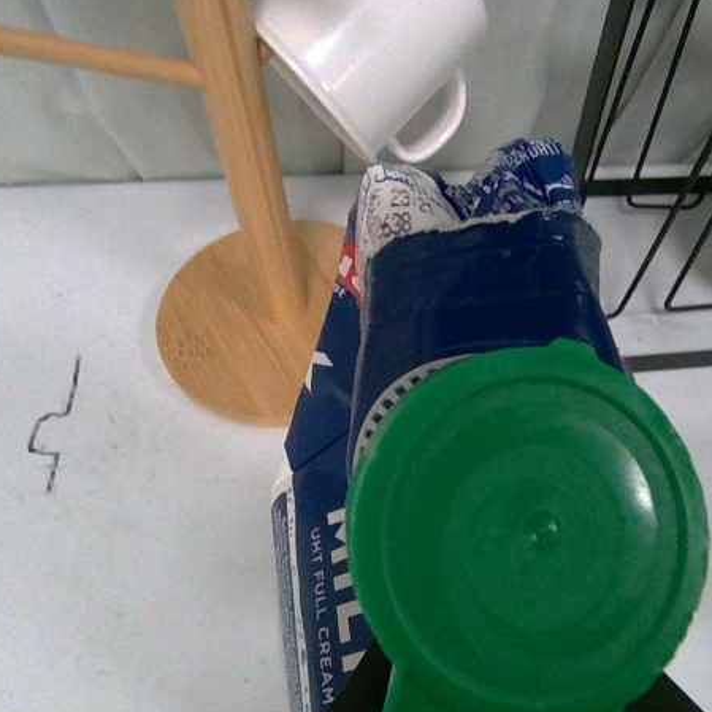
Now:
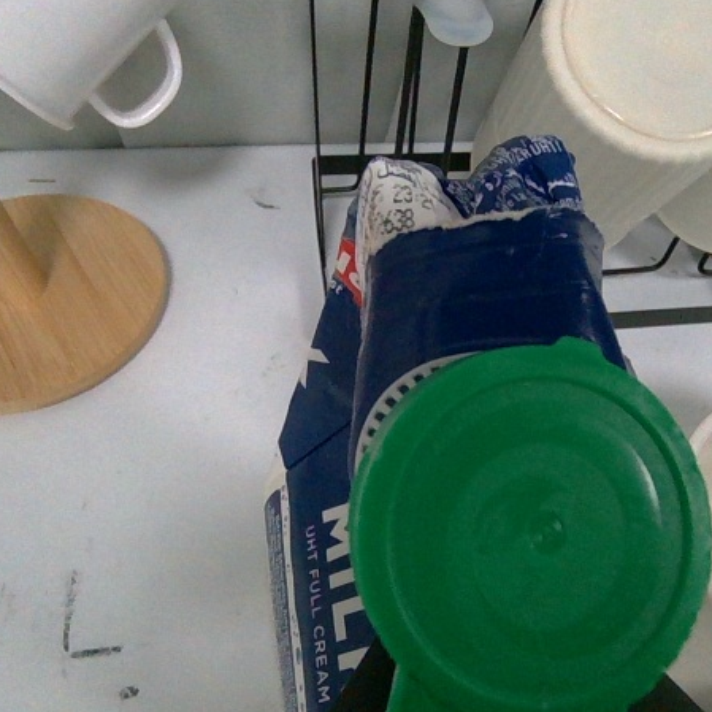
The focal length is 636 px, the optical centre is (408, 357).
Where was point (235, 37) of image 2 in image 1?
[480, 69]
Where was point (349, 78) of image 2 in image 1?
[573, 103]
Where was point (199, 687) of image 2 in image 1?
hidden
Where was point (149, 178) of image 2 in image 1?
hidden
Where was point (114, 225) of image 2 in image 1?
hidden
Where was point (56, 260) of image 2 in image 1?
[311, 282]
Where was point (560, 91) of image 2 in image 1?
out of view
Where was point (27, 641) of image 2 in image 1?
hidden
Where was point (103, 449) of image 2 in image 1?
hidden
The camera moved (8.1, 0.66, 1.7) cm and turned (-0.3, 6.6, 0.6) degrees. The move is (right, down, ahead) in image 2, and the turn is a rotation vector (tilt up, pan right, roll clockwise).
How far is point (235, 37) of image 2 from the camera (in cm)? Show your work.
Match in image 1: (480, 69)
Lens distortion: small
Corrected for the turn = (480, 69) rotated by (0.3, -6.6, -0.6) degrees = (403, 66)
Shift in x = 403 - 235 = 168 px
Pixels from centre = 403 - 408 = -5 px
Depth = (focal length * move right - pixels from centre * move ahead) / shift = (636 * 8.1 - (-5) * 1.7) / 168 = (5151.6 - (-8.5)) / 168 = 5160.1 / 168 = 30.7 cm
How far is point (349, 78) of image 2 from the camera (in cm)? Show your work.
Match in image 1: (573, 103)
Lens distortion: small
Corrected for the turn = (573, 103) rotated by (0.3, -6.6, -0.6) degrees = (494, 104)
Shift in x = 494 - 349 = 145 px
Pixels from centre = 494 - 408 = 86 px
Depth = (focal length * move right - pixels from centre * move ahead) / shift = (636 * 8.1 - 86 * 1.7) / 145 = (5151.6 - 146.2) / 145 = 5005.4 / 145 = 34.5 cm
